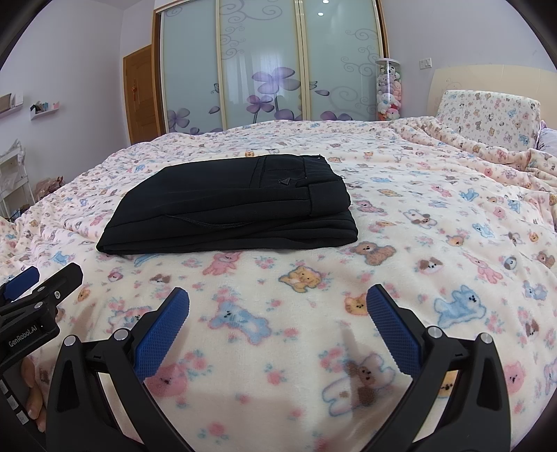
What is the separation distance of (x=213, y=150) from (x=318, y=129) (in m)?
0.53

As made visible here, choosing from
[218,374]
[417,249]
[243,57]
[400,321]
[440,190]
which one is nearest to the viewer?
[400,321]

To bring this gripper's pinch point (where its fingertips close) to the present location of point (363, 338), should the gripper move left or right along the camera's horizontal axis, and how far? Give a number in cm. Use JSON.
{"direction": "right", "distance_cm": 5.2}

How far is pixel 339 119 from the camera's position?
2.00 meters

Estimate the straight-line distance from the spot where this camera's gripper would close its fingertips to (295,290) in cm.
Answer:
3.6

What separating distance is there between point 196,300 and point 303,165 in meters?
0.24

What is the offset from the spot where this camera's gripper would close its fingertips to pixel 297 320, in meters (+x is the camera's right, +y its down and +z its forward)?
(0.011, 0.026, 0.004)

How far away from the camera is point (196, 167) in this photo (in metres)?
0.33

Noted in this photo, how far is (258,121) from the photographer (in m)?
2.06

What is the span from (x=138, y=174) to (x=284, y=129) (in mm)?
779

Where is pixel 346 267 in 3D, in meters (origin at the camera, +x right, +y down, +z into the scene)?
(0.057, 0.034, 0.172)

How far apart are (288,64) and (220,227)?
2.23 m

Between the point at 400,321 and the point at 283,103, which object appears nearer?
the point at 400,321

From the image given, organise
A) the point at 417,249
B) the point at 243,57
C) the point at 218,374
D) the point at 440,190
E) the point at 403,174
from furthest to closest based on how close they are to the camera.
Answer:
the point at 243,57 > the point at 403,174 > the point at 440,190 > the point at 417,249 > the point at 218,374

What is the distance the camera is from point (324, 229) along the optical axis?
210 millimetres

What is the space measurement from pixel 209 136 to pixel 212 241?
1006 mm

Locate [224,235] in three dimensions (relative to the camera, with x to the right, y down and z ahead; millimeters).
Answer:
(-55, 9, 211)

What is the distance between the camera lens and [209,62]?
66.74 inches

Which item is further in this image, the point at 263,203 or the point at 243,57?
the point at 243,57

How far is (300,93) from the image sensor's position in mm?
1877

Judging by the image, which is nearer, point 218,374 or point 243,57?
point 218,374

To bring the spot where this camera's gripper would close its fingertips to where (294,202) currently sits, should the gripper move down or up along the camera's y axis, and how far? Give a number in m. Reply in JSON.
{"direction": "up", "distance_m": 0.061}

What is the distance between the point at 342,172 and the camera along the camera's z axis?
0.39 meters

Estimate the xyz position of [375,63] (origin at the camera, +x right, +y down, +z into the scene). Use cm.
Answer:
(98.5, -166.1, 153.4)

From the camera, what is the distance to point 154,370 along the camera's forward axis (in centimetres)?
6.1

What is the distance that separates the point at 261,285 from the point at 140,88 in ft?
11.53

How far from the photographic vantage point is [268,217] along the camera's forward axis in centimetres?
21.4
